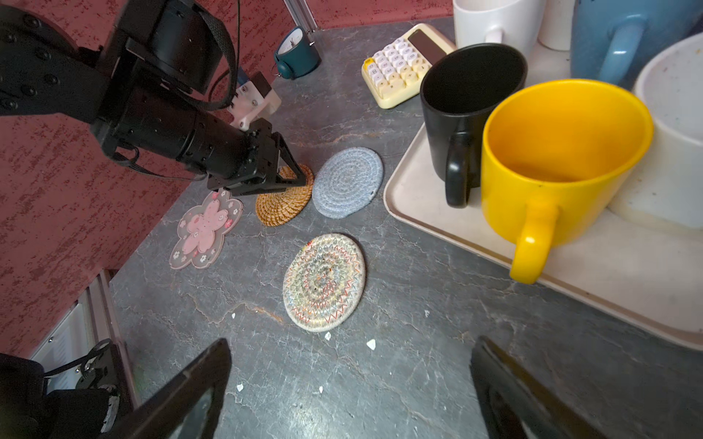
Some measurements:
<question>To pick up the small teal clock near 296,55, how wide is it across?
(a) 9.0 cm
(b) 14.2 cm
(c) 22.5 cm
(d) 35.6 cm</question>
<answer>(a) 9.0 cm</answer>
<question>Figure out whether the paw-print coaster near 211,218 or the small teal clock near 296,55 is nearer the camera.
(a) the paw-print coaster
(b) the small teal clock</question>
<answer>(a) the paw-print coaster</answer>
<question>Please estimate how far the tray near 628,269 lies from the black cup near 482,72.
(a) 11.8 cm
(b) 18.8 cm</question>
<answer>(b) 18.8 cm</answer>
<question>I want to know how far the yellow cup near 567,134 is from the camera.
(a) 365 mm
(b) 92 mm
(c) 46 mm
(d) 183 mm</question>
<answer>(d) 183 mm</answer>
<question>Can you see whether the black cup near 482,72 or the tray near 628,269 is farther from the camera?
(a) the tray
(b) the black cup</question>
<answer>(b) the black cup</answer>
